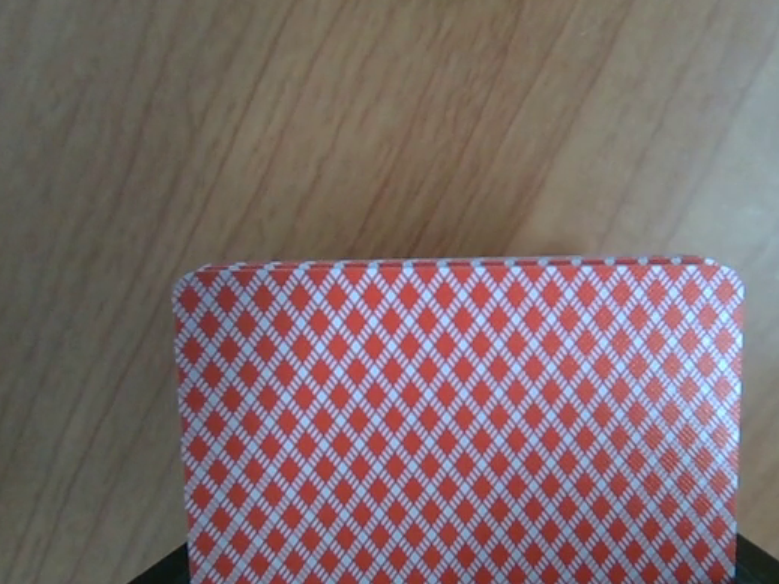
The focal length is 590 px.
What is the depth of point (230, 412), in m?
0.063
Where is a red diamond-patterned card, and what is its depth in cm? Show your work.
Location: (461, 467)
Endpoints: (185, 472), (736, 472)
Apparent size = 736 - 185 = 551 px
True size ~ 6.1 cm
Distance = focal length * true size / apparent size = 590 * 6.1 / 551 = 6.5 cm
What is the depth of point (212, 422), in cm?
6.3
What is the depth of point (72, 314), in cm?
11.5
